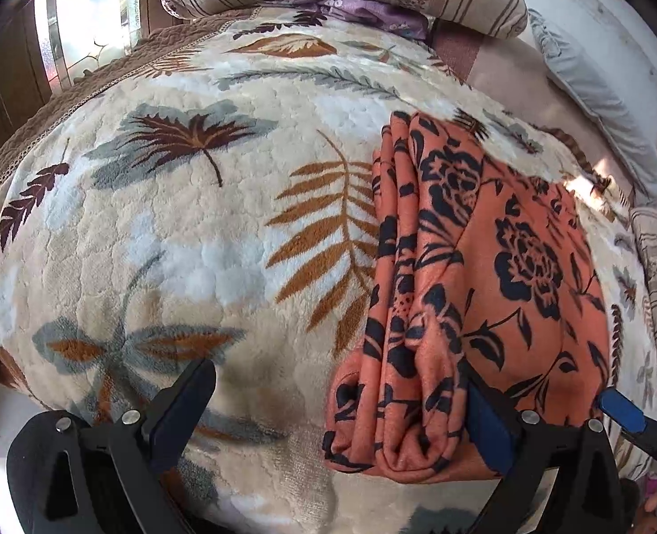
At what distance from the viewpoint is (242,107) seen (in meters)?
0.212

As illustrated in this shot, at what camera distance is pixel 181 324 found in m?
0.118

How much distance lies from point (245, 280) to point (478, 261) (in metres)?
0.121

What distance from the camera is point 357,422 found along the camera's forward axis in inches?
3.87

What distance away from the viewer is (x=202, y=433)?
10.0 centimetres

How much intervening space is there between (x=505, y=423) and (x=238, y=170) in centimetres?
19.7

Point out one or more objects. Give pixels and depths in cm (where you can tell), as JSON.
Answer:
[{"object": "purple cloth", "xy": [362, 11]}, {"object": "leaf-patterned blanket", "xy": [185, 250], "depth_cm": 13.6}]

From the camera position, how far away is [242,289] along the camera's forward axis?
133 millimetres

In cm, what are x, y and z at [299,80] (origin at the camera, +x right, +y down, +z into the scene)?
(-3.3, -21.6, 26.2)

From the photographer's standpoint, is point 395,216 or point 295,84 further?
point 295,84

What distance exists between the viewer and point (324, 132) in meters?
0.218

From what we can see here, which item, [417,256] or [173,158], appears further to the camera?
[173,158]

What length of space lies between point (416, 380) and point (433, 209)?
83 mm

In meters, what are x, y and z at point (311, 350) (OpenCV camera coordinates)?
(-0.008, 0.040, 0.128)

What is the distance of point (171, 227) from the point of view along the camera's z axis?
141mm

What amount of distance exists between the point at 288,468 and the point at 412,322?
88 mm

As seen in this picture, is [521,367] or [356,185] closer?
[521,367]

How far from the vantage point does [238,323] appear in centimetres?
12.4
